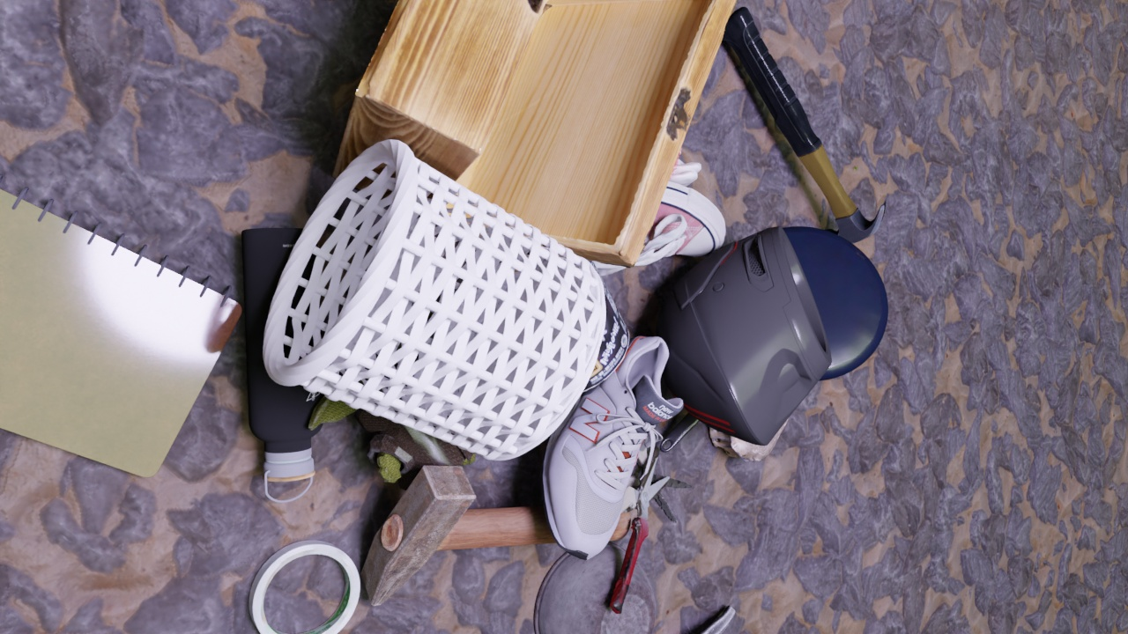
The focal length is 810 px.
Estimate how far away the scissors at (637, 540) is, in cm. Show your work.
Opposite edges: (658, 447), (611, 610)
Real span parallel to the image plane ~ 18.0 cm
Apparent span = sqrt((658 - 611)**2 + (610 - 447)**2) = 170 px
Distance from the camera = focal length * real span / apparent span = 810 * 18.0 / 170 = 85.8 cm
